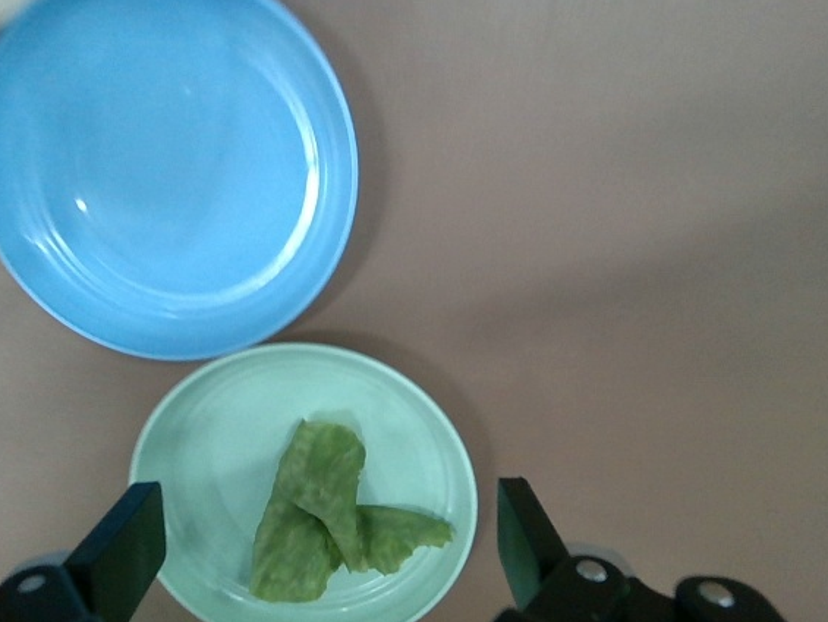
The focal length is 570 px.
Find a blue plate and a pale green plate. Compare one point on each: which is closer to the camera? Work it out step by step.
Blue plate: at (163, 143), depth ~ 28.6 cm
Pale green plate: at (217, 433), depth ~ 31.7 cm
Compare the depths: 28.6 < 31.7
Answer: blue plate
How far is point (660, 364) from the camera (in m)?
0.310
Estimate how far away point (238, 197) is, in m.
0.290
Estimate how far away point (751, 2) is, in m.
0.271
